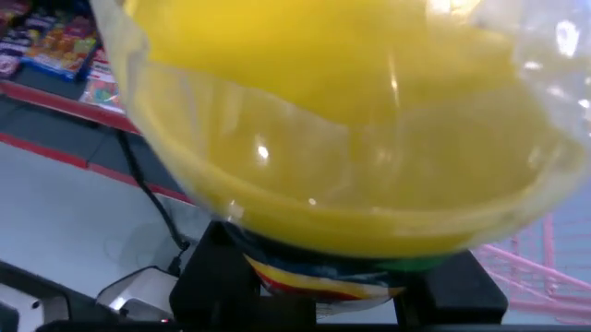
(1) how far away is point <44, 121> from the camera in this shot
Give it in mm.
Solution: 1181
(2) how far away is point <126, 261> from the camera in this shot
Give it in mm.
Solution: 1084
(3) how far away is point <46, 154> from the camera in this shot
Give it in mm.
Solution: 1171
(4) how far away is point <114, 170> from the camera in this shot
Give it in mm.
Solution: 1114
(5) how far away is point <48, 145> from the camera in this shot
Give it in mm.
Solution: 1148
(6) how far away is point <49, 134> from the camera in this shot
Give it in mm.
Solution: 1163
